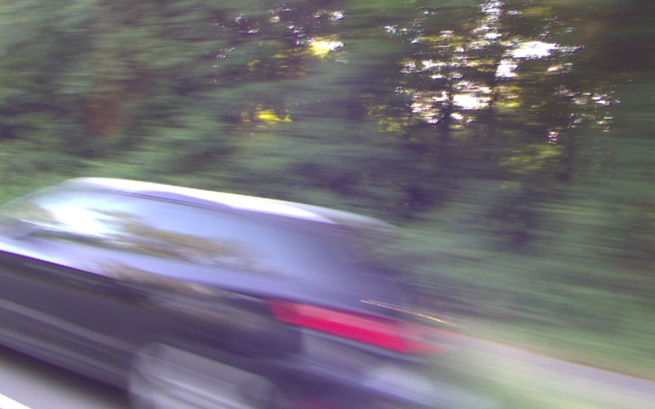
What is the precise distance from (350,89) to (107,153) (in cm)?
637

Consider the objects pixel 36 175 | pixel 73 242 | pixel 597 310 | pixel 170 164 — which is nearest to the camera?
pixel 73 242

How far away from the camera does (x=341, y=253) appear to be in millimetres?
3521

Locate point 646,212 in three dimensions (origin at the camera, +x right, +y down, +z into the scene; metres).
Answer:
(4.79, 0.11, 9.27)

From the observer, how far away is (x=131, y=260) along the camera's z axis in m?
3.87

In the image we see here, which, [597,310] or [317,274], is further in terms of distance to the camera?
[597,310]

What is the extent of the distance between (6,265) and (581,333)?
7313 millimetres

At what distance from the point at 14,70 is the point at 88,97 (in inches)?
160

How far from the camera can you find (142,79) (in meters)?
16.3

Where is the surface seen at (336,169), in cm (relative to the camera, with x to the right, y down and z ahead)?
(18, -67, 1210)

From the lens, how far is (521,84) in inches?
866

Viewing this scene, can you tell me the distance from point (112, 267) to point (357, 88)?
1028cm

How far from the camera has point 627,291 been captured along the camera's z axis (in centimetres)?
872

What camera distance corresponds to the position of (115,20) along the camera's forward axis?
15.5 metres

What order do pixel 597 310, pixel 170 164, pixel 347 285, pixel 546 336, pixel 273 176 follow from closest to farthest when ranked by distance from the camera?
pixel 347 285
pixel 546 336
pixel 597 310
pixel 273 176
pixel 170 164

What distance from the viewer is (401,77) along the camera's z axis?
1321cm

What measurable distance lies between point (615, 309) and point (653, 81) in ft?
10.8

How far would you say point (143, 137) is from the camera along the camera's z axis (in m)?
16.1

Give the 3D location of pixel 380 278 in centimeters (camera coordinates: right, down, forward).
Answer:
(31, 41, 360)

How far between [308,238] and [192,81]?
1279cm

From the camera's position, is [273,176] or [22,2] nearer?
[273,176]

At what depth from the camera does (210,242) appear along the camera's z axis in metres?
3.73

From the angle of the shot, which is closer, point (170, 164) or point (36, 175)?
point (170, 164)
